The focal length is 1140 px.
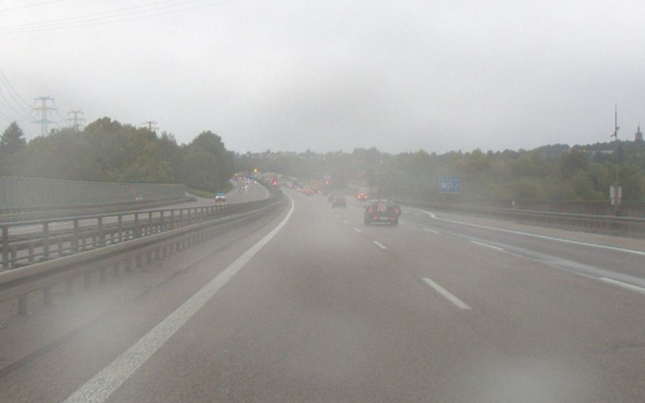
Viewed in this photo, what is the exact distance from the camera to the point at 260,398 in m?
8.83

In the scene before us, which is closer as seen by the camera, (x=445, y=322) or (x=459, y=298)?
(x=445, y=322)

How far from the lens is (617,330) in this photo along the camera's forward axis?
13632mm

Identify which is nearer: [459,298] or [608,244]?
[459,298]

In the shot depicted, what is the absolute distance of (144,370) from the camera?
10.4 m

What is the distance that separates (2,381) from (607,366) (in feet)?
17.9

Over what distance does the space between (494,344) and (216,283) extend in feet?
29.5

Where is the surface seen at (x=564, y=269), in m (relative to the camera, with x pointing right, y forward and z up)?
(5.30, 24.88, -1.42)

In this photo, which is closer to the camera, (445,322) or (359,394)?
(359,394)

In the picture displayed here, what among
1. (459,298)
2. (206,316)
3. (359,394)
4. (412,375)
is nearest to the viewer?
(359,394)

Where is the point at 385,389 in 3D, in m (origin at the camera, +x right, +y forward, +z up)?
(0.52, 9.34, -1.47)

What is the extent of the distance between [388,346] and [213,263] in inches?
553

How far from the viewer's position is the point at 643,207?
2111 inches

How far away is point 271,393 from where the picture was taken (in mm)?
9041

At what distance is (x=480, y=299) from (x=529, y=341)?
16.2ft

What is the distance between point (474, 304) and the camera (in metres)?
16.7

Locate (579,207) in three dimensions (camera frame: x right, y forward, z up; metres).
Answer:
(15.13, 66.61, -0.35)

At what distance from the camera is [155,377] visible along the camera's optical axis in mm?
9893

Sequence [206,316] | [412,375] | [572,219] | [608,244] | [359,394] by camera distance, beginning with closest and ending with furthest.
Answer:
[359,394]
[412,375]
[206,316]
[608,244]
[572,219]

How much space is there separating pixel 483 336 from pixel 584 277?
10.3m

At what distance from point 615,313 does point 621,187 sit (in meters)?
43.6

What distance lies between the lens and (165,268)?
75.3 ft

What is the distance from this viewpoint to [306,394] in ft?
29.0
